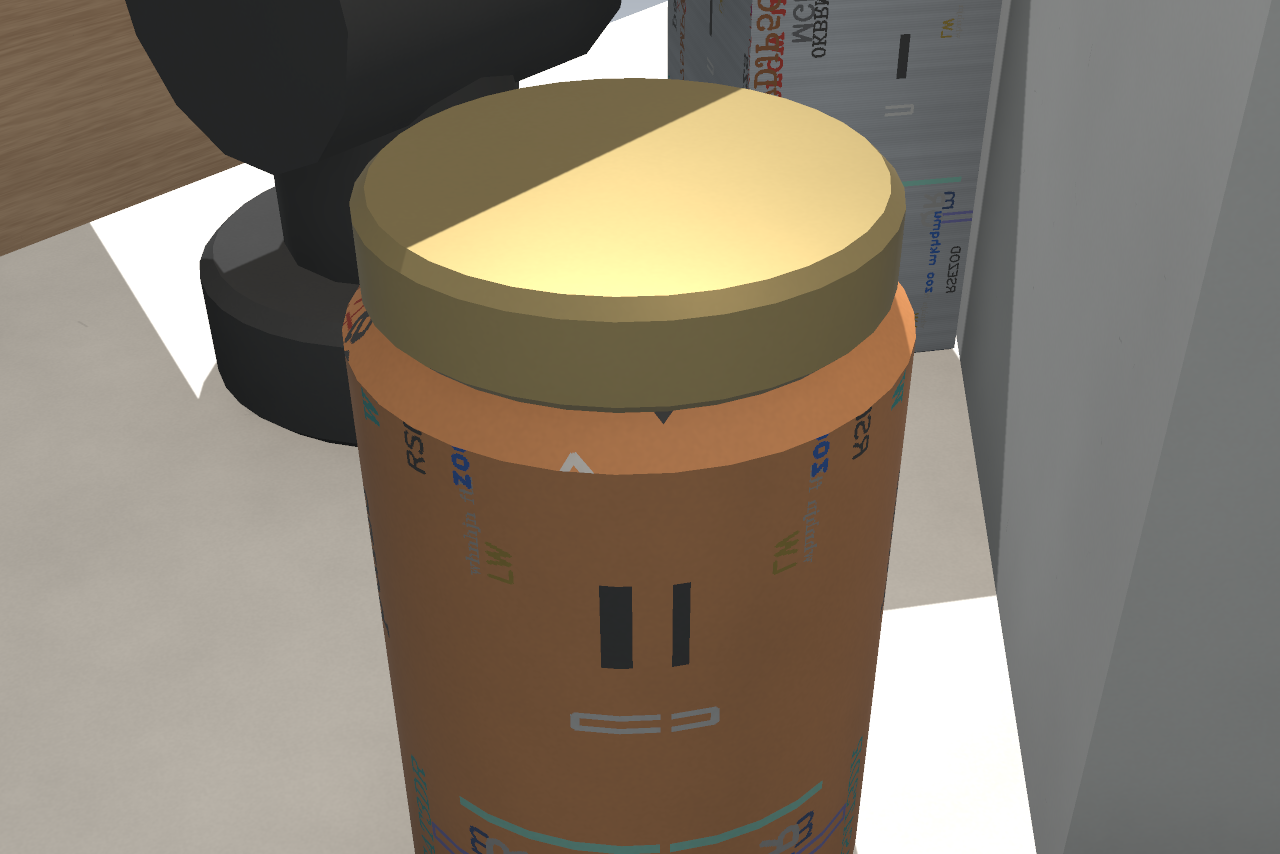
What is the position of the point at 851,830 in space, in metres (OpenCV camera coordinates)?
(0.034, 0.065, 0.228)

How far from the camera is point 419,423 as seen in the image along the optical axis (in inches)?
6.62

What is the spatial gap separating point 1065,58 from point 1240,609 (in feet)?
0.370

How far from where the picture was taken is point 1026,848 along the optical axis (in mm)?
247

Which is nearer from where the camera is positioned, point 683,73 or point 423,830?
point 423,830

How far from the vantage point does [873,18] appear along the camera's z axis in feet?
1.080

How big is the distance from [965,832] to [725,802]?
0.246ft

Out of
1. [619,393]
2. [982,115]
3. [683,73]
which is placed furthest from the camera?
[683,73]

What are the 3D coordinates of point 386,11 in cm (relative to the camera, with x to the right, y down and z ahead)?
(-5.1, -8.4, 28.6)

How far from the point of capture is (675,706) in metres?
0.181

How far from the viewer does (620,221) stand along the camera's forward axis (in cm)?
16.9

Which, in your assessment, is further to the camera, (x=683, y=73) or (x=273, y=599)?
(x=683, y=73)

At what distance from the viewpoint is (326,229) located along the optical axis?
33.9 cm

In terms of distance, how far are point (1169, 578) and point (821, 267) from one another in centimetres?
7.2

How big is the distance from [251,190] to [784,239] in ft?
1.138

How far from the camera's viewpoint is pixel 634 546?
6.55 inches

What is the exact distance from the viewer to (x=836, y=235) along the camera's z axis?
165mm

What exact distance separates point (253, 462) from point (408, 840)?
0.414 feet

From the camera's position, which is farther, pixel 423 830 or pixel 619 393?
pixel 423 830

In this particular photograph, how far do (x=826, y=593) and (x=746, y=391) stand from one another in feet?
0.116

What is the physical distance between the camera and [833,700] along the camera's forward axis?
0.646ft

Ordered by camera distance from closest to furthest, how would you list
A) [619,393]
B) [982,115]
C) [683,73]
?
[619,393] → [982,115] → [683,73]

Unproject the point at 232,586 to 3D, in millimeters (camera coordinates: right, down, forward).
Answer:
(-88, 34, 306)
